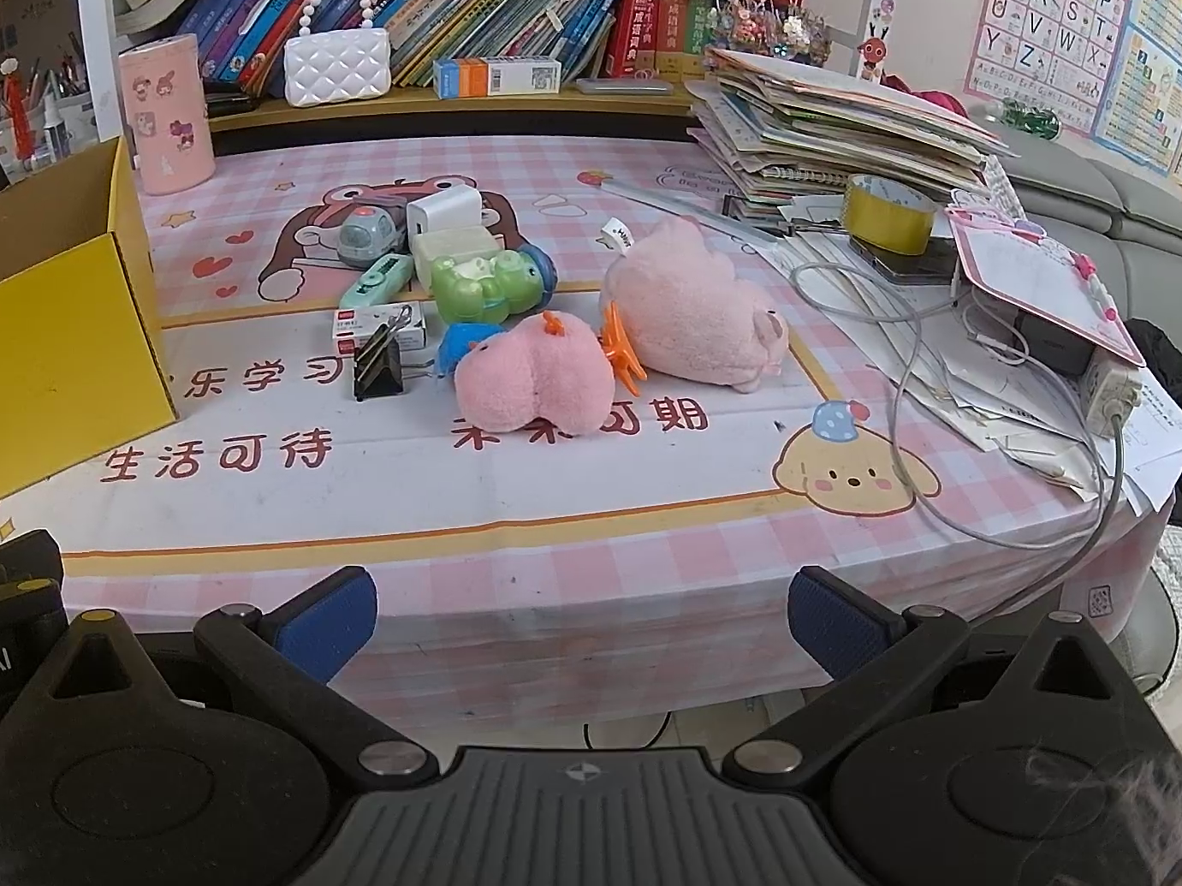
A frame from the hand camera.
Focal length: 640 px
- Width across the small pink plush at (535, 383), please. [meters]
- Approximately 0.054 meters
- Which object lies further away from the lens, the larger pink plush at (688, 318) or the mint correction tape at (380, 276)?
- The mint correction tape
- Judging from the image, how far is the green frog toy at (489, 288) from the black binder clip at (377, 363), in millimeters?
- Approximately 80 millimeters
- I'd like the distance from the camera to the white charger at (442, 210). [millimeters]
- Approximately 429 millimeters
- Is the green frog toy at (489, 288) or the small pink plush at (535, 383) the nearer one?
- The small pink plush
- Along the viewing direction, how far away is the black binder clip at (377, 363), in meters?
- Approximately 0.336 meters
